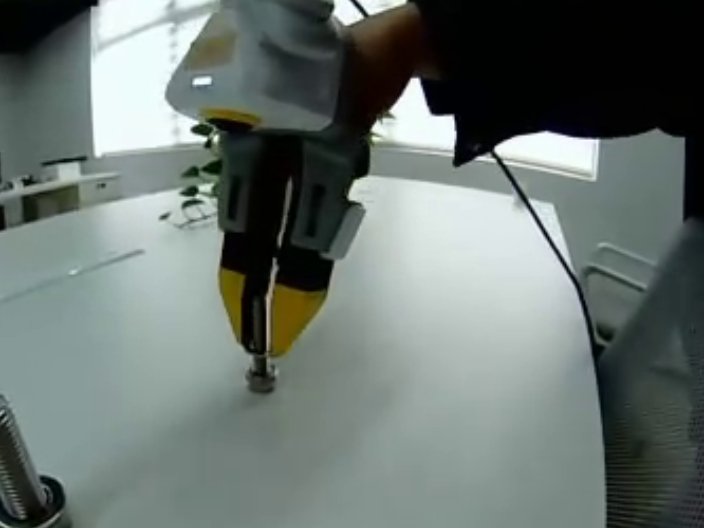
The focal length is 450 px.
Q1. Is the point at (149, 516) at less than 29 centimeters from the camera?
A. Yes
B. No
A1. A

Q2. If you measured from the camera, would the point at (292, 315) or the point at (142, 271) be closer?
A. the point at (142, 271)
B. the point at (292, 315)
A2. B

Q3. For my depth test, please say which of the point at (45, 305) and the point at (258, 345) is the farther object.
A. the point at (45, 305)
B. the point at (258, 345)
A3. A

Q4. What's the distance to the point at (254, 134) from the camera position?
A. 10.5 centimeters
B. 7.0 centimeters
C. 23.5 centimeters
D. 15.7 centimeters
A4. C

Q5. what depth is the point at (258, 311) at
A. 11.8 centimeters
B. 2.5 centimeters
C. 5.5 centimeters
D. 25.5 centimeters
A5. D

Q6. dist the point at (258, 311) to the point at (45, 305)?
A. 137.5 centimeters
B. 29.7 centimeters
C. 63.9 centimeters
D. 295.7 centimeters
A6. B

Q7. How far is the point at (292, 315) from the point at (142, 271)?
A. 23.3 centimeters
B. 35.6 centimeters
A7. B

